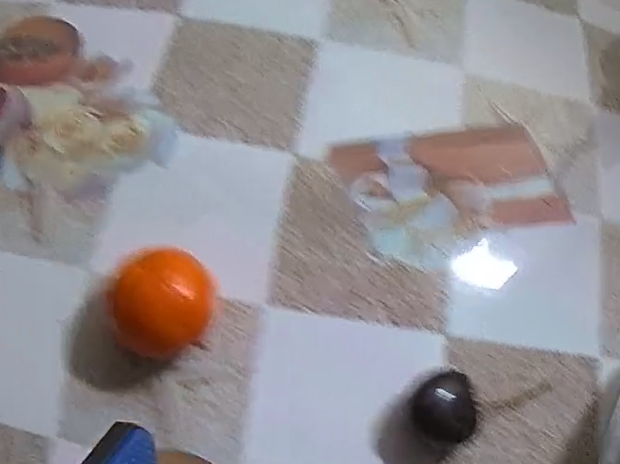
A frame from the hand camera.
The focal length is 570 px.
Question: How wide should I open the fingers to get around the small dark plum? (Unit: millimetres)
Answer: roughly 24mm

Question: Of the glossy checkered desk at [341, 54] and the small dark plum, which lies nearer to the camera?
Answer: the small dark plum

